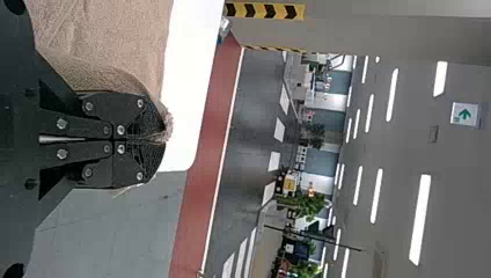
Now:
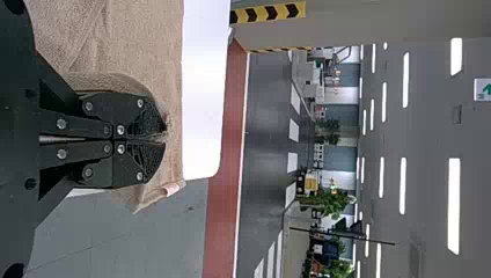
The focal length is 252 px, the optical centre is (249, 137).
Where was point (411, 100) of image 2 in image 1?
[395, 115]
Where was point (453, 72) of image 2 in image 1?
[435, 93]
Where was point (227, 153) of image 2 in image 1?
[209, 145]
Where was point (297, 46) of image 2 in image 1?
[291, 48]
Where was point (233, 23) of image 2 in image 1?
[230, 16]
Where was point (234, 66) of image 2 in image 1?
[227, 59]
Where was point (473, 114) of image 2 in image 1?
[448, 135]
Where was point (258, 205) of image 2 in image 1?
[235, 200]
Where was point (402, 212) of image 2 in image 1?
[372, 221]
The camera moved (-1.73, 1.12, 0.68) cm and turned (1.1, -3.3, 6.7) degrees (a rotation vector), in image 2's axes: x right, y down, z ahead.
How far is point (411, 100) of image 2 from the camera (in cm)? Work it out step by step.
In image 1: (395, 115)
Lens distortion: small
Corrected for the turn = (395, 115) rotated by (-1.1, 3.3, -6.7) degrees = (411, 101)
Shift in y = 101 - 100 = 1 px, too small to triangulate
Depth: about 538.4 cm
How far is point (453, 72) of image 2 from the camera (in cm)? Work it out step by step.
In image 1: (435, 93)
Lens distortion: small
Corrected for the turn = (435, 93) rotated by (-1.1, 3.3, -6.7) degrees = (451, 73)
Shift in x = 451 - 453 = -2 px, too small to triangulate
Depth: about 345.1 cm
